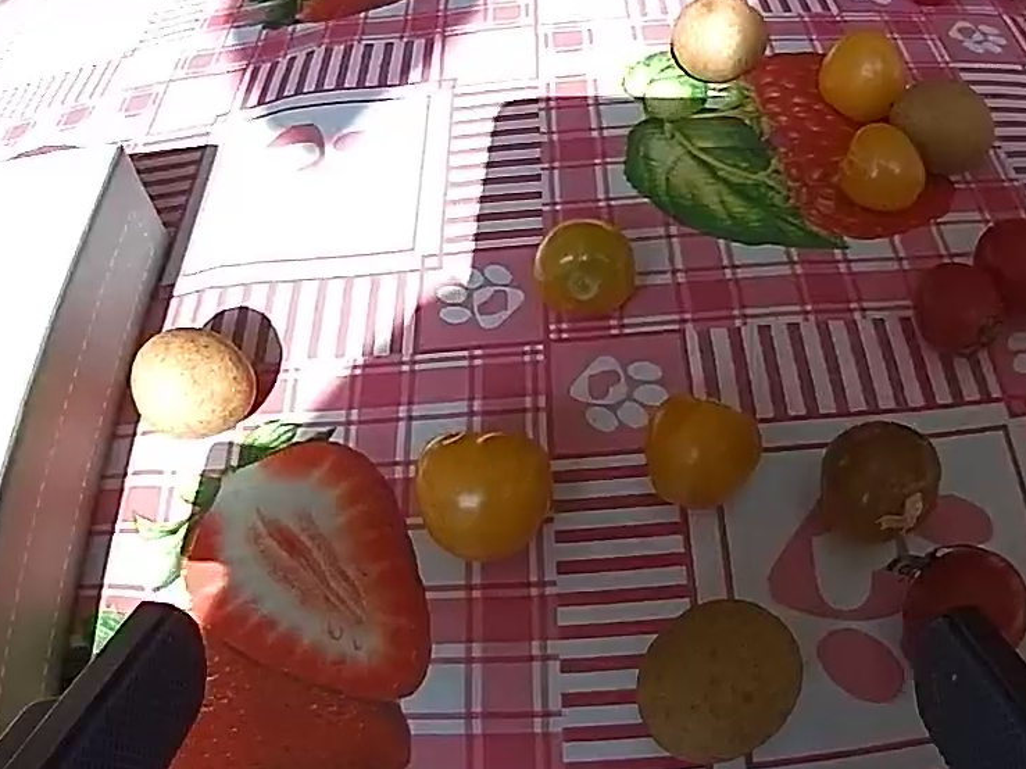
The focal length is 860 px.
What 3D move in camera directions (left/right, up/down, forward/back) takes the yellow tomato @ (482, 494) to the position of the tan round fruit @ (718, 679)? Measure in centimeters.
=> Right by 3.7 cm, down by 2.5 cm, back by 2.3 cm.
Is the yellow tomato @ (482, 494) too wide to fit in the gripper, which opens to 1 cm? Answer yes or no.
=> Yes.
